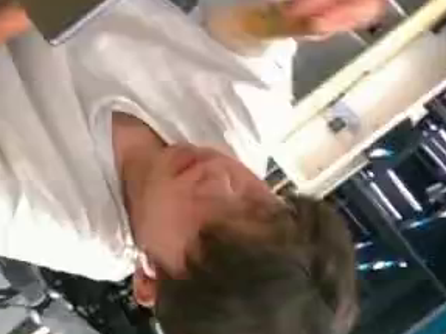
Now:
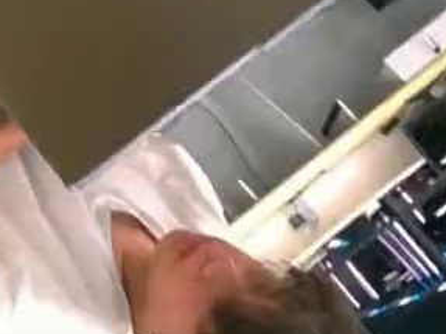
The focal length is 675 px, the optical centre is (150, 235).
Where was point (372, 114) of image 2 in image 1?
[422, 10]
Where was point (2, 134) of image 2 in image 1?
[4, 18]
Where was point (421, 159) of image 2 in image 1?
out of view
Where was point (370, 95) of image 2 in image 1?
out of view
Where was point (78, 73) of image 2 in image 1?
out of view
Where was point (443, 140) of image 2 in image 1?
out of view
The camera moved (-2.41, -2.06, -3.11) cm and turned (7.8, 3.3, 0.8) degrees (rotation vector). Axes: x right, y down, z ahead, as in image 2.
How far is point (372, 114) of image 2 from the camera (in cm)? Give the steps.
In image 1: (422, 10)
Lens distortion: small
Without the rotation = (422, 10) rotated by (-7.8, -3.3, -0.8) degrees = (367, 109)
Disparity in x = 367 − 372 = -5 px, too small to triangulate
Depth ≈ 258.1 cm
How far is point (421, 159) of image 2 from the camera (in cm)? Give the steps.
In image 1: out of view, so can't triangulate
Depth ≈ 297.7 cm
